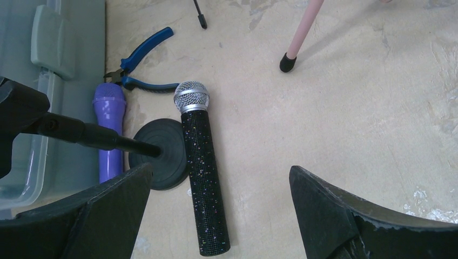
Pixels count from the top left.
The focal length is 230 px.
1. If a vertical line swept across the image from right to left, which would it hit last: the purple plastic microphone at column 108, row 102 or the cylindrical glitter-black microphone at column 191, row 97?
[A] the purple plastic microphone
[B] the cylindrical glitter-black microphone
[A]
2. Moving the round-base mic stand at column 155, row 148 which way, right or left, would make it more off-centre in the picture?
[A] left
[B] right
[A]
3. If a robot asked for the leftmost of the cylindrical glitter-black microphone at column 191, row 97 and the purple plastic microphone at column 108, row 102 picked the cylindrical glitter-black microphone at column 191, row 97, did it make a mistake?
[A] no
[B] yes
[B]
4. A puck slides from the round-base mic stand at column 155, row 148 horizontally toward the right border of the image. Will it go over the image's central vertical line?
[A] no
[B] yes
[B]
